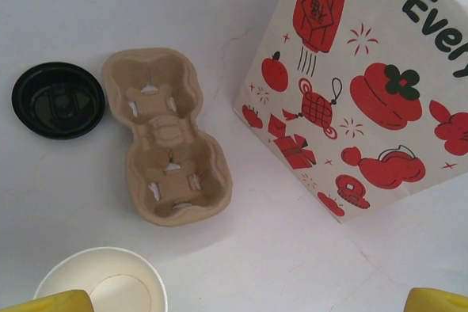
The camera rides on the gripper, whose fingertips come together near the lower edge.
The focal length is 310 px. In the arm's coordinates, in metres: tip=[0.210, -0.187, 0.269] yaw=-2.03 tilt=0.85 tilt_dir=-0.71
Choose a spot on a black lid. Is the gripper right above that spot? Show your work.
Black lid: at (58, 99)
Spot straight below the gripper: (182, 308)
Offset right in the image ≈ -0.156 m
Offset up in the image ≈ 0.224 m
Image right, in the arm's axes = (cos(yaw), sin(yaw)) = (cos(-2.03), sin(-2.03)) = (-0.443, -0.896)
Image up, in the arm's axes = (-sin(yaw), cos(yaw)) = (0.896, -0.443)
Move = offset right · image right + offset up · image up = -0.156 · (-0.443, -0.896) + 0.224 · (0.896, -0.443) = (0.270, 0.041) m
Target = tip + move = (0.210, -0.187) + (0.270, 0.041) = (0.480, -0.146) m
Length of the move = √(0.270² + 0.041²) = 0.273 m
Lined up (within 0.02 m)? 0.273 ≥ 0.02, so no
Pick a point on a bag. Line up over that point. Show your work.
Bag: at (370, 95)
Spot straight below the gripper: (182, 308)
Offset right in the image ≈ 0.123 m
Offset up in the image ≈ 0.155 m
Image right, in the arm's axes = (cos(yaw), sin(yaw)) = (cos(-2.03), sin(-2.03)) = (-0.443, -0.896)
Image up, in the arm's axes = (-sin(yaw), cos(yaw)) = (0.896, -0.443)
Move = offset right · image right + offset up · image up = 0.123 · (-0.443, -0.896) + 0.155 · (0.896, -0.443) = (0.084, -0.179) m
Target = tip + move = (0.210, -0.187) + (0.084, -0.179) = (0.294, -0.366) m
Length of the move = √(0.084² + (-0.179)²) = 0.198 m
Already lined up (within 0.02 m)? 0.198 ≥ 0.02, so no
